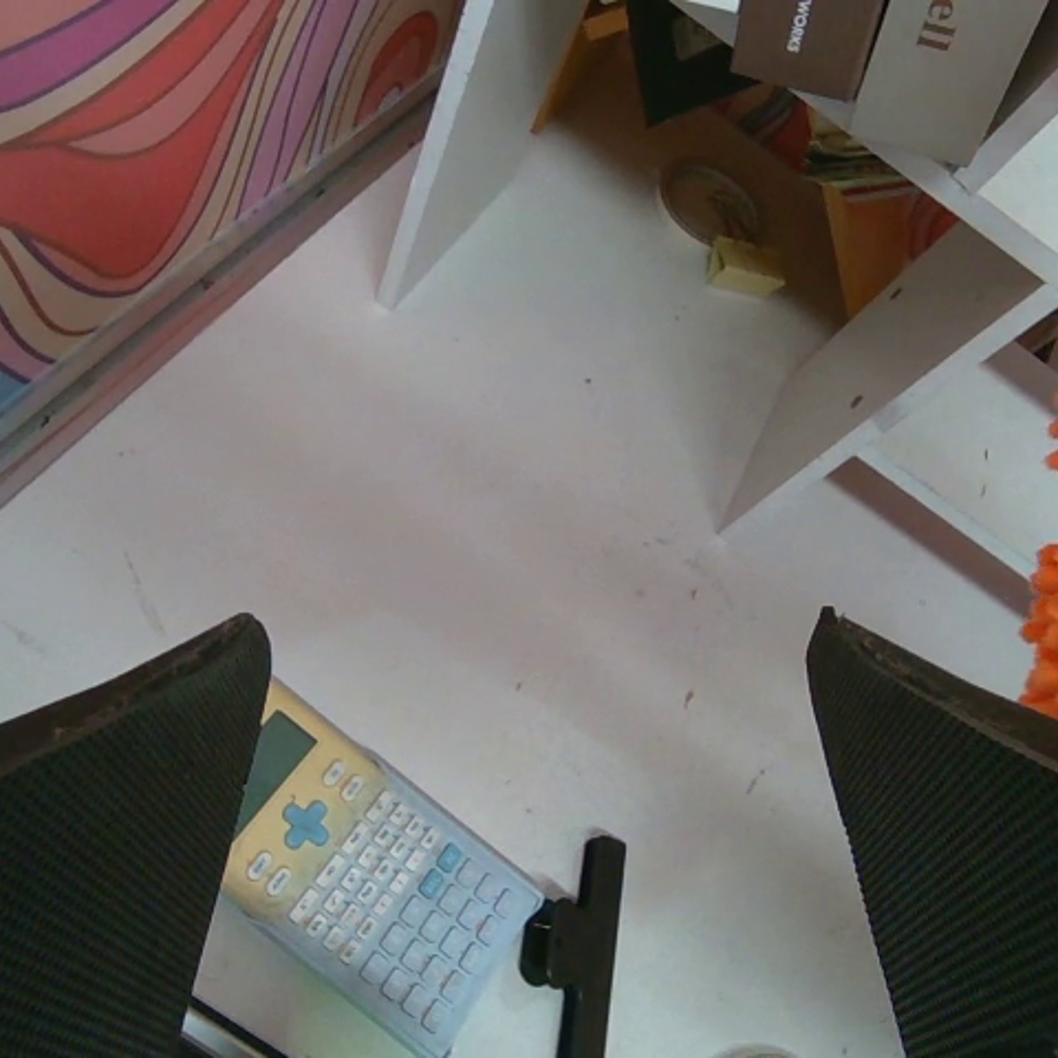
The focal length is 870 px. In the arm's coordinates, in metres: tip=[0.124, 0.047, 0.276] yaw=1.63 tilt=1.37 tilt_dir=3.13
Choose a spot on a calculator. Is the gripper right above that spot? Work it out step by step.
Calculator: at (353, 869)
Spot straight below the gripper: (321, 832)
Gap right in the picture ≈ 0.015 m
Gap up in the picture ≈ -0.014 m
Picture right, in the arm's axes = (cos(yaw), sin(yaw)) = (cos(1.63), sin(1.63)) = (-0.059, 0.998)
Picture up, in the arm's axes = (-sin(yaw), cos(yaw)) = (-0.998, -0.059)
Move = gap right · picture right + gap up · picture up = 0.015 · (-0.059, 0.998) + (-0.014) · (-0.998, -0.059) = (0.013, 0.016) m
New position = tip + move = (0.124, 0.047) + (0.013, 0.016) = (0.137, 0.063) m
Length of the move = √(0.013² + 0.016²) = 0.021 m
Lined up (within 0.02 m)? 0.021 ≥ 0.02, so no
